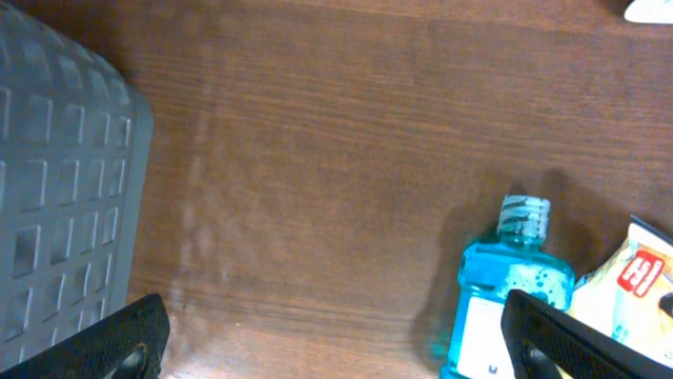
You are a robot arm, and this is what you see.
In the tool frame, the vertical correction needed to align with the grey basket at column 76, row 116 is 0.8 inches up.
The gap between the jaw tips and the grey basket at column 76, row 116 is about 8.5 inches.
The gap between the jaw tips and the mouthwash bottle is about 7.5 inches.
